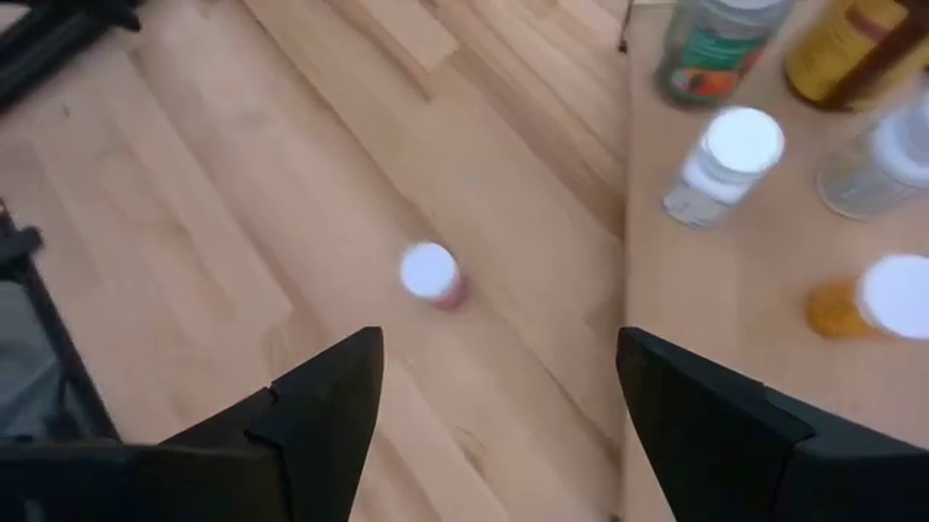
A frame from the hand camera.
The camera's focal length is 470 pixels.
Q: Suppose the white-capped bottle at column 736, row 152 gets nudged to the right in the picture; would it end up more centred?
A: no
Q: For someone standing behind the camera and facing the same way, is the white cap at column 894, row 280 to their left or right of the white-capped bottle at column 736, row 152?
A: right
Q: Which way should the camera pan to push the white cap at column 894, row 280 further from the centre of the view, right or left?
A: left
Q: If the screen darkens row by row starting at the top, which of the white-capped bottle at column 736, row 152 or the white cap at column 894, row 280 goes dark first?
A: the white-capped bottle
